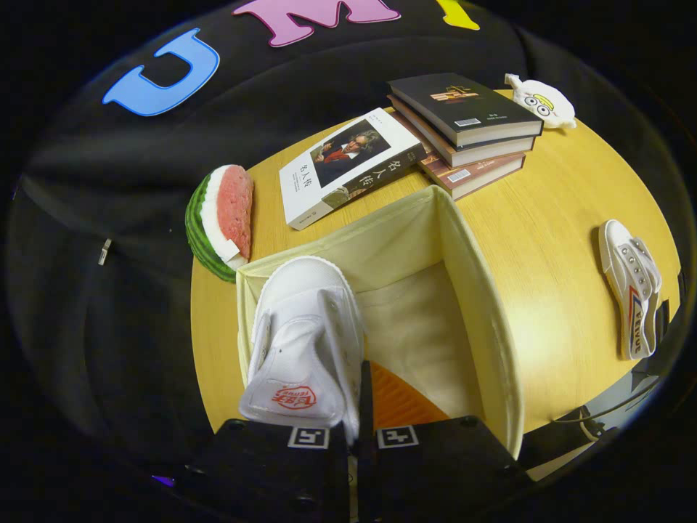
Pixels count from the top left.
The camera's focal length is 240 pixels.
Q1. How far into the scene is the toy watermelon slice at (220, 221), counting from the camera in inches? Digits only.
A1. 15.9

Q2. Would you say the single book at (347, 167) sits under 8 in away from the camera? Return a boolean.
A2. false

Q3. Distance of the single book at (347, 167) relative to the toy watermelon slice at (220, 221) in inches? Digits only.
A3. 10.3

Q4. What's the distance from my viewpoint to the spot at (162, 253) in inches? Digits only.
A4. 29.5

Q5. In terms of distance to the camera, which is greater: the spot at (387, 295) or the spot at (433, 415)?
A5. spot at (387, 295)

